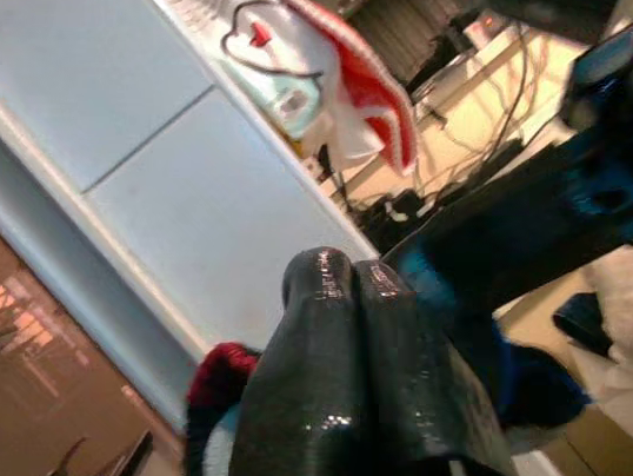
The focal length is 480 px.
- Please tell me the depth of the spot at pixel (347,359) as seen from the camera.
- 0.063 m.
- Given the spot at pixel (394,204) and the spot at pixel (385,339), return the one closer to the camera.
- The spot at pixel (385,339).
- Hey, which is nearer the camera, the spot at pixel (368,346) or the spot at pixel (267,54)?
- The spot at pixel (368,346).
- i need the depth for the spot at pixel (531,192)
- 0.117 m.
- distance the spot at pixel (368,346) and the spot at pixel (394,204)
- 0.901 m.
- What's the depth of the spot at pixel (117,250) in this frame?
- 0.322 m.
